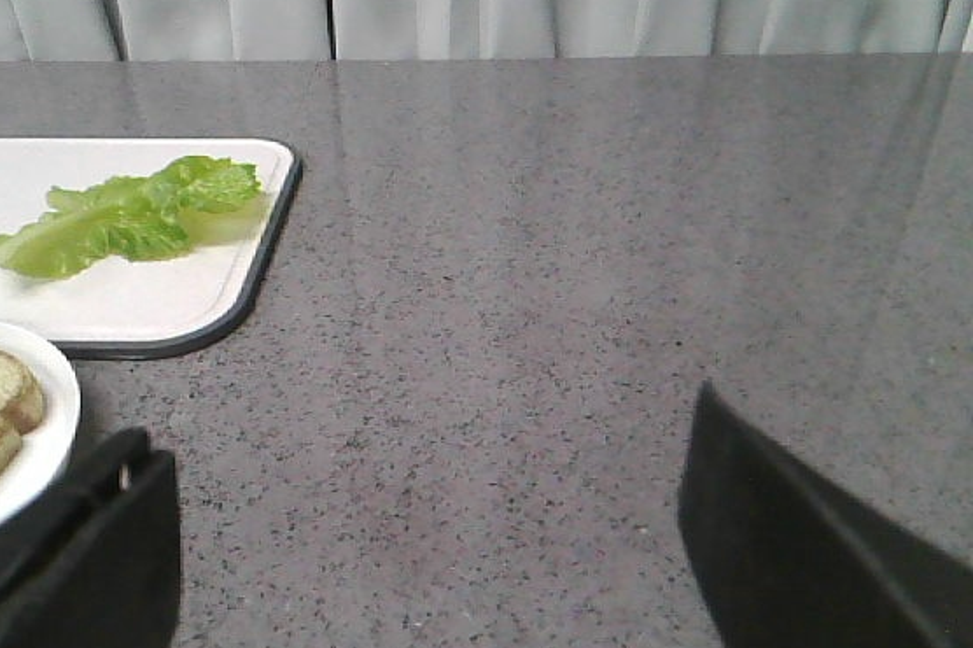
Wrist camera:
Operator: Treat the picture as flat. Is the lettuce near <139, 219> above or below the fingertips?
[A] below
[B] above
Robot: B
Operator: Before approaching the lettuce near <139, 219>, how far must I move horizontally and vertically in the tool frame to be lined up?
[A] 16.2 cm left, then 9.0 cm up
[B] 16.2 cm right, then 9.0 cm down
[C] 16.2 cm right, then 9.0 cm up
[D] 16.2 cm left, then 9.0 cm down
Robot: D
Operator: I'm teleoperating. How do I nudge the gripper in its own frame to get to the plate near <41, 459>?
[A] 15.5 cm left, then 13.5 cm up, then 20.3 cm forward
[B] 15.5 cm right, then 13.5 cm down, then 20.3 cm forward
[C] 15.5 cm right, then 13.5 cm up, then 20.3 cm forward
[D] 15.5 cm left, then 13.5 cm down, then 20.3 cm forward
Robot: D
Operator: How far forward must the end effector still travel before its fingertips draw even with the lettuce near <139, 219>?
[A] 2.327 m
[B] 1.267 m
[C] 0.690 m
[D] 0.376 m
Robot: D
